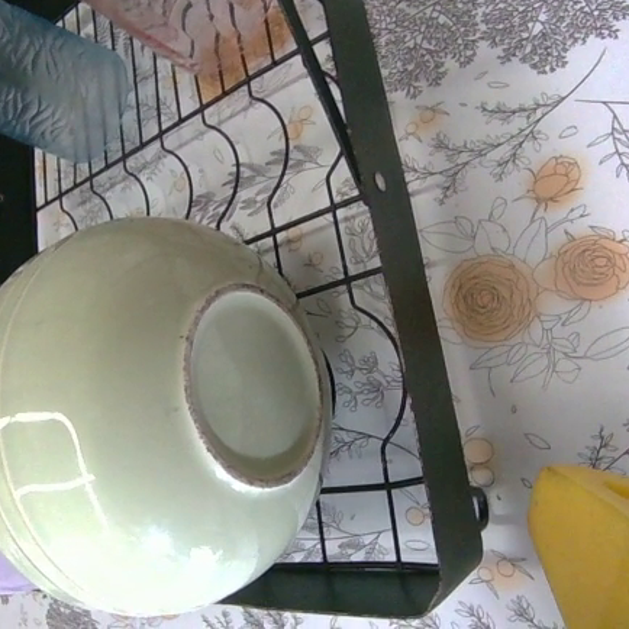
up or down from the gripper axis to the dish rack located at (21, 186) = down
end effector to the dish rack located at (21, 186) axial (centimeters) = 34.2
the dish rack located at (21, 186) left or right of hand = left
